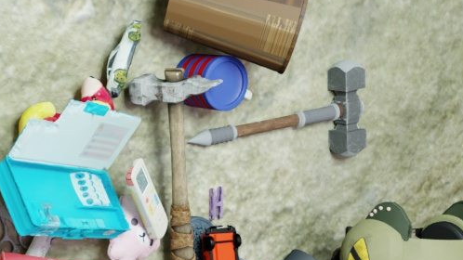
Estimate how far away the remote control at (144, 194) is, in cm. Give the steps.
Edges: (132, 164), (162, 236)
True size across the view ≈ 10.5 cm
Apparent size = √((162 − 132)² + (236 − 164)²) = 78 px
Focal length ≈ 850 px
Depth = focal length × true size / apparent size = 850 × 10.5 / 78 = 114.4 cm
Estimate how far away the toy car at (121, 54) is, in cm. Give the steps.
Edges: (137, 19), (112, 99)
True size across the view ≈ 10.9 cm
Apparent size = √((137 − 112)² + (99 − 19)²) = 84 px
Depth = focal length × true size / apparent size = 850 × 10.9 / 84 = 110.3 cm
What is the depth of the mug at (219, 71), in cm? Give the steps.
Edges: (177, 66), (245, 66)
True size across the view ≈ 9.5 cm
Apparent size = 245 − 177 = 68 px
Depth = focal length × true size / apparent size = 850 × 9.5 / 68 = 118.8 cm
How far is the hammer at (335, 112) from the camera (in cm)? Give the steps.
Edges: (193, 144), (355, 63)
True size across the view ≈ 27.6 cm
Apparent size = √((355 − 193)² + (144 − 63)²) = 181 px
Depth = focal length × true size / apparent size = 850 × 27.6 / 181 = 129.6 cm
